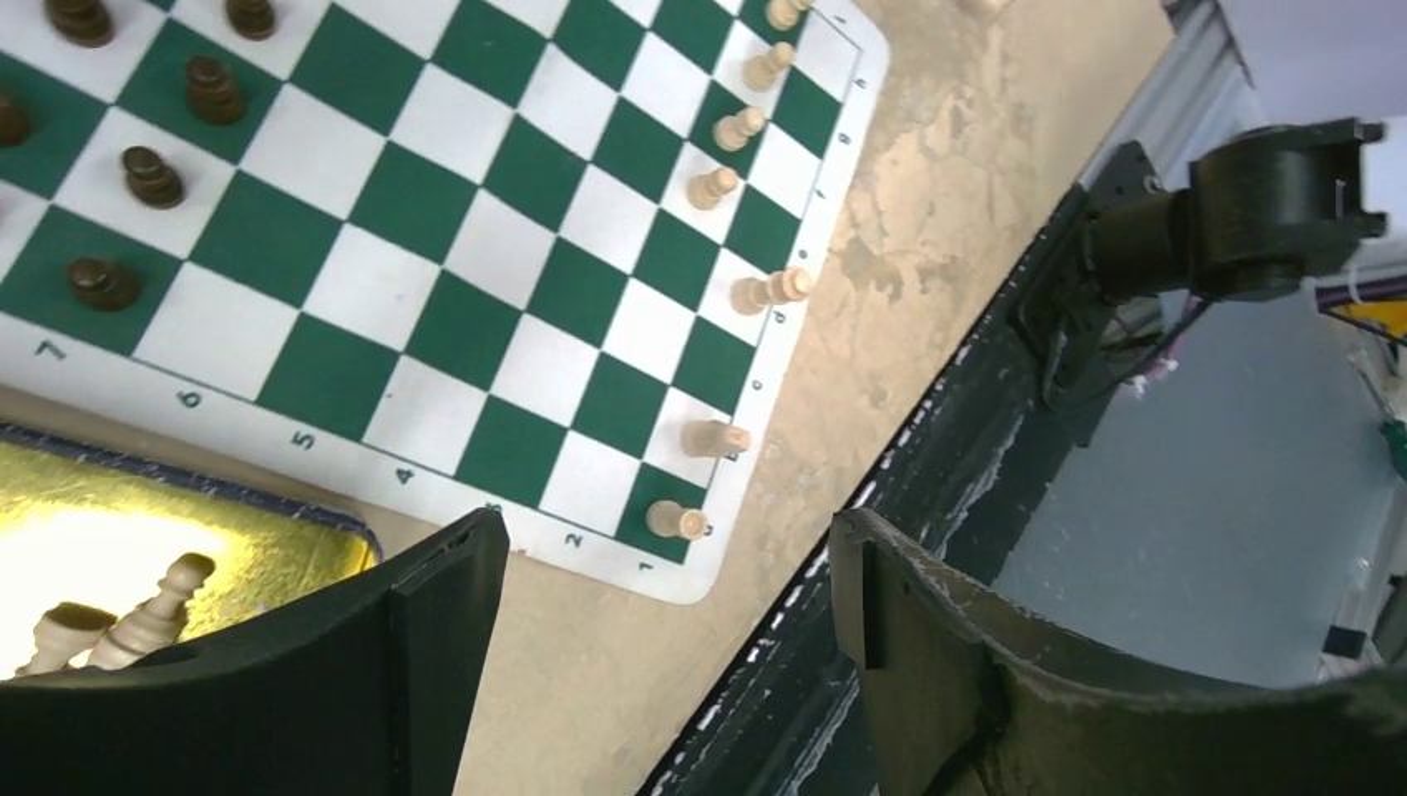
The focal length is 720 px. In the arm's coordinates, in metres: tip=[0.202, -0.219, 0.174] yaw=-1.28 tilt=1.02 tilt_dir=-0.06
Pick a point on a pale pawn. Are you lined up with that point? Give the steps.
Pale pawn: pixel (671, 521)
Where the gripper would land if lowered straight down: (499, 499)
Error right in the picture ≈ 0.070 m
Error up in the picture ≈ -0.010 m
Picture right, in the arm's axes = (cos(yaw), sin(yaw)) = (cos(-1.28), sin(-1.28)) = (0.287, -0.958)
Picture up, in the arm's axes = (-sin(yaw), cos(yaw)) = (0.958, 0.287)
Move = error right * picture right + error up * picture up = 0.070 * (0.287, -0.958) + (-0.010) * (0.958, 0.287) = (0.011, -0.070) m
Goal = tip + move = (0.202, -0.219) + (0.011, -0.070) = (0.213, -0.289) m
Distance to move = sqrt(0.011^2 + (-0.070)^2) = 0.071 m
Lined up (within 0.02 m)? 0.071 >= 0.02, so no
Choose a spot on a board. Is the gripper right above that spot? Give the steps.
Board: pixel (432, 324)
Where the gripper would land if lowered straight down: (499, 499)
Error right in the picture ≈ -0.029 m
Error up in the picture ≈ 0.068 m
Picture right, in the arm's axes = (cos(yaw), sin(yaw)) = (cos(-1.28), sin(-1.28)) = (0.287, -0.958)
Picture up, in the arm's axes = (-sin(yaw), cos(yaw)) = (0.958, 0.287)
Move = error right * picture right + error up * picture up = -0.029 * (0.287, -0.958) + 0.068 * (0.958, 0.287) = (0.057, 0.047) m
Goal = tip + move = (0.202, -0.219) + (0.057, 0.047) = (0.259, -0.172) m
Distance to move = sqrt(0.057^2 + 0.047^2) = 0.074 m
Lined up (within 0.02 m)? 0.074 >= 0.02, so no
